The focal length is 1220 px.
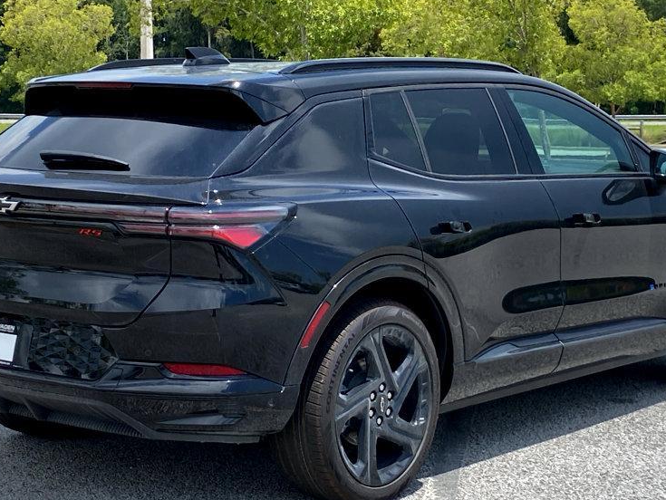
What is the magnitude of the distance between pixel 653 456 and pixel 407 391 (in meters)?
1.33

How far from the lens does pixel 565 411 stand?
20.5 ft

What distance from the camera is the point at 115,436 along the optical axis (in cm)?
566

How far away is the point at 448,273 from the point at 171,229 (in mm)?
1294

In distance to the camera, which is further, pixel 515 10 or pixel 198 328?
pixel 515 10

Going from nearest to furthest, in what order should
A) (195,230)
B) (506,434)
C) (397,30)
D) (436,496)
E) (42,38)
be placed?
(195,230) → (436,496) → (506,434) → (397,30) → (42,38)

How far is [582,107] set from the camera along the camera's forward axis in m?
6.12

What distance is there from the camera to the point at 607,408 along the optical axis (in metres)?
6.34

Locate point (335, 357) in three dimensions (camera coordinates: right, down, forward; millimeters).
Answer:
(10, 389, 4427)

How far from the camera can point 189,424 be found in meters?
4.21

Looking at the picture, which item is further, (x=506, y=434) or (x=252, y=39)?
(x=252, y=39)

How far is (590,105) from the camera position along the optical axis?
620cm

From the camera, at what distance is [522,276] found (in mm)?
5308

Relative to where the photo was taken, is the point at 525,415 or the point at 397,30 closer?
the point at 525,415

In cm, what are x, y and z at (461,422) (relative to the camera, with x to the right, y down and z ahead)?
(63, 85, 600)

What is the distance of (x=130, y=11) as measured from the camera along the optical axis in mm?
29506

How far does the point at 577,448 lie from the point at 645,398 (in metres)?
1.22

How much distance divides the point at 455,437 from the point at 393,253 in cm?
145

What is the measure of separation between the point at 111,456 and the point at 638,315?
2.68m

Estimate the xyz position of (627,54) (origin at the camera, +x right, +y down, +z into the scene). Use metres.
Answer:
(13.79, -9.14, 57.12)

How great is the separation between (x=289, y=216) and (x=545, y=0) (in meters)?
29.1

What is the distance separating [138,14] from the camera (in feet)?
95.5

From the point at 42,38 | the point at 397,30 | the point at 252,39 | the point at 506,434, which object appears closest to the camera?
the point at 506,434
